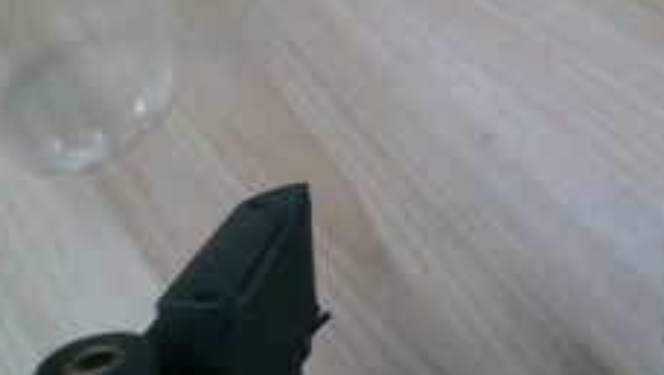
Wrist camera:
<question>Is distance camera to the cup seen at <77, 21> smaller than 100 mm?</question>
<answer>nope</answer>
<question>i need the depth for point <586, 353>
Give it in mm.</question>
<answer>Its depth is about 116 mm.</answer>
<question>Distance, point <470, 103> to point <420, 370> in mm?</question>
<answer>About 65 mm.</answer>
